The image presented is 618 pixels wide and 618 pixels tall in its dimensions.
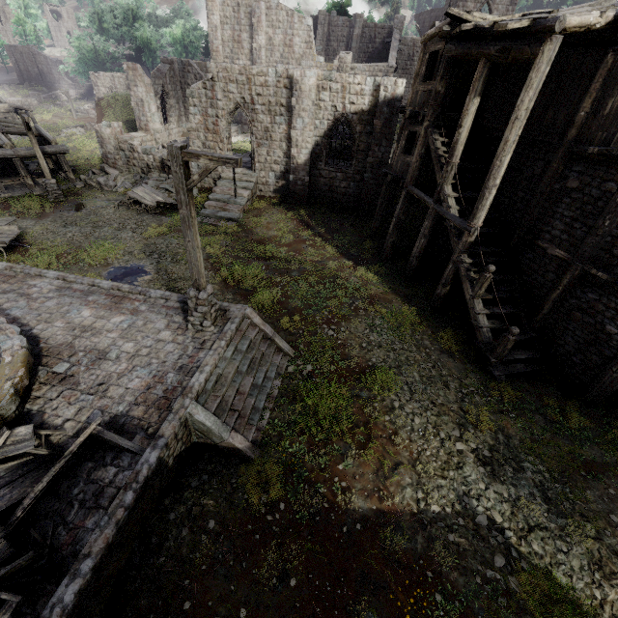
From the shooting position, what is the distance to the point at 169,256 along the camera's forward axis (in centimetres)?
1516

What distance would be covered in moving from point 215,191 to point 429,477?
19.9 m

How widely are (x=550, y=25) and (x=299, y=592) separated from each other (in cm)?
1412

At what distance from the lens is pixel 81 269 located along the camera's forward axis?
1373 cm

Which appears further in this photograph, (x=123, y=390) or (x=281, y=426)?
(x=281, y=426)

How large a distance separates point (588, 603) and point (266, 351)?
8.92m

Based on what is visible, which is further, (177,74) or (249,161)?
(177,74)

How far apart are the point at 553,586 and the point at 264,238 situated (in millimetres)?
17723

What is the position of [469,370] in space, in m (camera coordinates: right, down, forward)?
(5.47, 2.09, 10.52)

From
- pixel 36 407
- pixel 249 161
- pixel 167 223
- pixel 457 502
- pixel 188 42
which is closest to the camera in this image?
pixel 36 407

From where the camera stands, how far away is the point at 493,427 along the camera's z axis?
29.3 feet

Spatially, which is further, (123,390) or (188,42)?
(188,42)

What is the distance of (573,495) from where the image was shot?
724cm

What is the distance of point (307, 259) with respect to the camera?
1600cm

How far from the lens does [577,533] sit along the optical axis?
6.72 m

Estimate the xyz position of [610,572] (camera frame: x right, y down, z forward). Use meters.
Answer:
(6.11, 5.33, 6.25)

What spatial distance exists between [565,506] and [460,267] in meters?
7.58

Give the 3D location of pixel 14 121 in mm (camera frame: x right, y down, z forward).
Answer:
(-22077, -14056, 23125)

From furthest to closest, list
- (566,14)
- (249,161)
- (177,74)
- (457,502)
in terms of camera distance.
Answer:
(177,74), (249,161), (566,14), (457,502)

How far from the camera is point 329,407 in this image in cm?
841

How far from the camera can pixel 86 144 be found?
27938 mm

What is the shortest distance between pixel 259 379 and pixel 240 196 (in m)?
15.2

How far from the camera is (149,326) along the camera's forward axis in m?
8.97
